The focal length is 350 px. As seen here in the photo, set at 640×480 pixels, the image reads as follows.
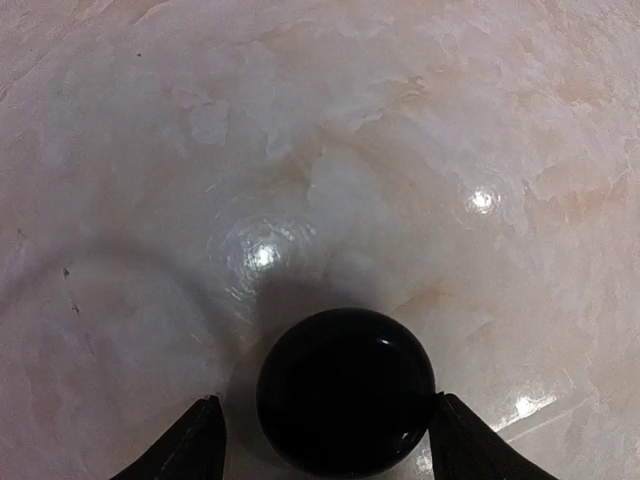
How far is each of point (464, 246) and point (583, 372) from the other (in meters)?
0.079

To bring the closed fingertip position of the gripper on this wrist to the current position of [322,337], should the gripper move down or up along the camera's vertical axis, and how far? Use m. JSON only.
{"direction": "up", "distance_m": 0.026}

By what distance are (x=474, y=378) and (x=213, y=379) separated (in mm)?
85

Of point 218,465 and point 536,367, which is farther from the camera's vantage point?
point 536,367

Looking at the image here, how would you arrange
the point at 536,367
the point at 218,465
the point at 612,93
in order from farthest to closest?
the point at 612,93 → the point at 536,367 → the point at 218,465

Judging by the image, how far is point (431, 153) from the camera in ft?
0.379

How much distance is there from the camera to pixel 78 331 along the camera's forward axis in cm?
9.6

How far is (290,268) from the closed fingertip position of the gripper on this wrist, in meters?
0.045

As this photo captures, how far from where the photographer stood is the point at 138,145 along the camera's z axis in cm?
10.7

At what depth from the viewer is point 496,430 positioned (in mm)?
104

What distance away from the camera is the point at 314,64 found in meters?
0.117

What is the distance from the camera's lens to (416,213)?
112 millimetres

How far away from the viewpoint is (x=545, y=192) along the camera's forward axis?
118 mm

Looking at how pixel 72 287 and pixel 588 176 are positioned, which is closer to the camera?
pixel 72 287

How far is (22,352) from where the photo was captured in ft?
0.302

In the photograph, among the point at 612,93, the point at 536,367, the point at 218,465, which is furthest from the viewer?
the point at 612,93

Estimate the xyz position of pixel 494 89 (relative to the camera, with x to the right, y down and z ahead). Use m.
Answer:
(0.070, -0.061, 0.123)

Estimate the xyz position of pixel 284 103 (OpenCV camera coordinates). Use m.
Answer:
(-0.012, -0.046, 0.113)

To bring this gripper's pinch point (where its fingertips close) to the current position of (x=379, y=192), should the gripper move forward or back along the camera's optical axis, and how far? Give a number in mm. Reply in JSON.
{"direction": "forward", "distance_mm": 17}

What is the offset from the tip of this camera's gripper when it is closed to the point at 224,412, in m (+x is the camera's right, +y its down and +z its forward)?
(-0.031, 0.002, 0.003)

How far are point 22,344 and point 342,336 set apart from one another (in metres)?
0.115

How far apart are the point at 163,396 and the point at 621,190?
207 millimetres

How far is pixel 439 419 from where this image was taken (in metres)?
0.088

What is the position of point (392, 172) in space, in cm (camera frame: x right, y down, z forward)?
(2.3, -2.2, 11.3)

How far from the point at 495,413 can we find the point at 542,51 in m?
0.161

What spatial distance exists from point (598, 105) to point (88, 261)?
0.759ft
